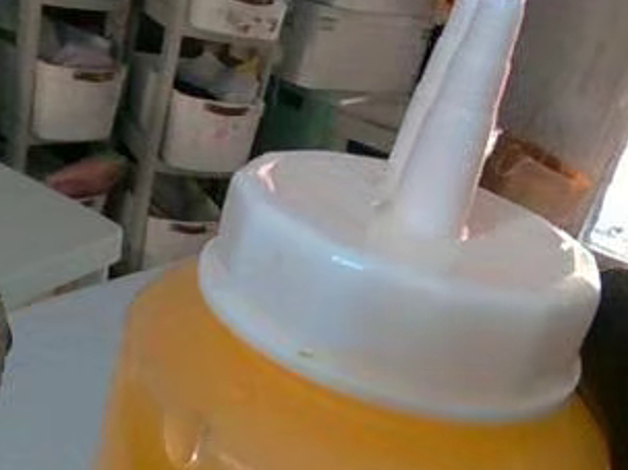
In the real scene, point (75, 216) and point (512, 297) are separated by 1.102 metres, point to point.
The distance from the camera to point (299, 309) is 0.068 metres.
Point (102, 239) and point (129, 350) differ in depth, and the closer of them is point (129, 350).
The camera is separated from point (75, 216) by 1.116 metres.
